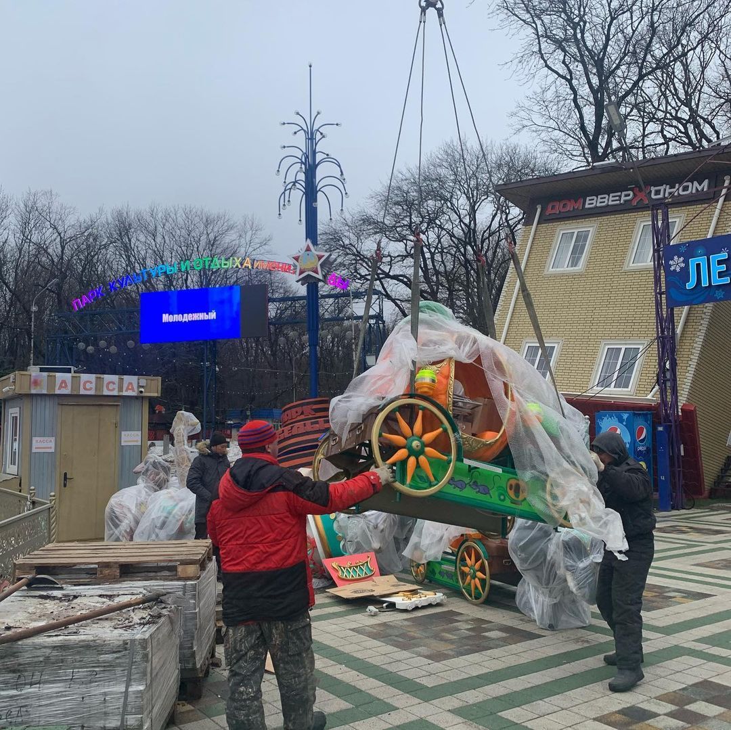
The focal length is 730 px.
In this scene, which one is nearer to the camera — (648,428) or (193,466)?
(193,466)

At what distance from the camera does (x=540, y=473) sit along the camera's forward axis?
5.52 m

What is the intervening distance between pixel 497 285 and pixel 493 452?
29598 millimetres

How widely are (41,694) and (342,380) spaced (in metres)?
34.3

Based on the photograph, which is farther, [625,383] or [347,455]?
[625,383]

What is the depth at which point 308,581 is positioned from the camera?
420 cm

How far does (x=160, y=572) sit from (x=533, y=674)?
114 inches

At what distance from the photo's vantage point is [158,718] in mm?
3992

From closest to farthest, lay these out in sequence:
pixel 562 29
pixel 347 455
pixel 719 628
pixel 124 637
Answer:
pixel 124 637 → pixel 347 455 → pixel 719 628 → pixel 562 29

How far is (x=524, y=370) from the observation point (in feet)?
19.4

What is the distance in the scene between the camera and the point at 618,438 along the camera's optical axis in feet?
18.5

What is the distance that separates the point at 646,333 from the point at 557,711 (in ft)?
49.1

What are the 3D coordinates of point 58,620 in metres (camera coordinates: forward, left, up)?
(4.01, 1.69, -1.41)

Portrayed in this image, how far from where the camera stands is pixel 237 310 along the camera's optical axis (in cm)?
2570

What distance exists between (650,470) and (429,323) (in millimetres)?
11820

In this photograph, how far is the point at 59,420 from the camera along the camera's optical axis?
39.5 ft

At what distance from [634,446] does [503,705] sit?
12425 mm

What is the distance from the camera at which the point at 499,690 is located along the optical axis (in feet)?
17.1

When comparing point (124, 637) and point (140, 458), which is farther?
point (140, 458)

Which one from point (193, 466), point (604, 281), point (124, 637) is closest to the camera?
point (124, 637)

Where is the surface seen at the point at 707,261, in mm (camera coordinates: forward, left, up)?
(15492, -7290, 2207)

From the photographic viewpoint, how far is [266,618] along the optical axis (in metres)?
3.92

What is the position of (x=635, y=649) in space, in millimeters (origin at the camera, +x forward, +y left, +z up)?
(5242, -1950, -2054)
